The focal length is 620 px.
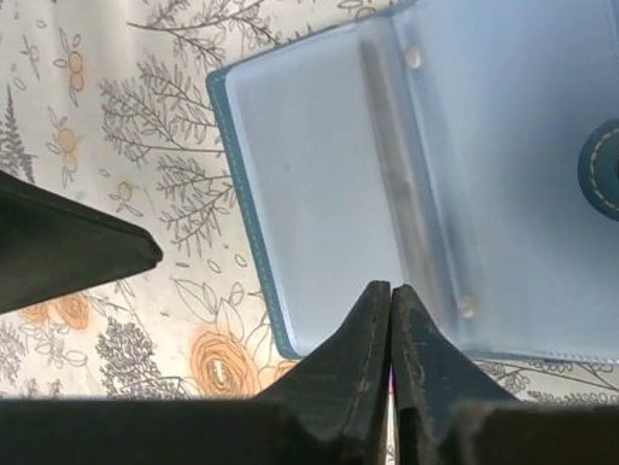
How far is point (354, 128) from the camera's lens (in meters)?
0.18

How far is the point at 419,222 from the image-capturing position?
17.2 cm

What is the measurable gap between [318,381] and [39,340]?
0.30 m

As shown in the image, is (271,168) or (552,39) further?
(271,168)

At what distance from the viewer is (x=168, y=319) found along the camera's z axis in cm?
27.3

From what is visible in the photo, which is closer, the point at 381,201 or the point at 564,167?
the point at 564,167

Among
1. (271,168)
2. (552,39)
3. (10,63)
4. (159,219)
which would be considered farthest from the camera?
(10,63)

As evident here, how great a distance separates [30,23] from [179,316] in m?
0.15

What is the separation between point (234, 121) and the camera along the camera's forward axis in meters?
0.21

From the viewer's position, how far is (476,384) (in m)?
0.08

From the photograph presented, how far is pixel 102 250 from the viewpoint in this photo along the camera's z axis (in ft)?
0.65

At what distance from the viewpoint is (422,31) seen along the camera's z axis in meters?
0.16

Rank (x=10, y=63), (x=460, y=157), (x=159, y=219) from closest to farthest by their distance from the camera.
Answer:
1. (x=460, y=157)
2. (x=159, y=219)
3. (x=10, y=63)

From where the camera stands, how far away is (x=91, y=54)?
10.43 inches

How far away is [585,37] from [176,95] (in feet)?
0.51

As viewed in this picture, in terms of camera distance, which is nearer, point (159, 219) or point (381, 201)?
point (381, 201)

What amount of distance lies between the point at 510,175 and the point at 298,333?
0.321 ft

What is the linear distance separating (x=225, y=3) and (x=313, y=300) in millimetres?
104

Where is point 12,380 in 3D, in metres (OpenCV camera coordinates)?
(-0.172, 0.086, 0.386)

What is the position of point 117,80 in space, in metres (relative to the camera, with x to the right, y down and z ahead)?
(-0.076, -0.061, 0.258)

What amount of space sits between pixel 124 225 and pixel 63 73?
0.395ft

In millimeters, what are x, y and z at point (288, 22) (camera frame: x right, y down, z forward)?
(-6, -67, 196)

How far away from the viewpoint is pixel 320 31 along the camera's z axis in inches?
7.35
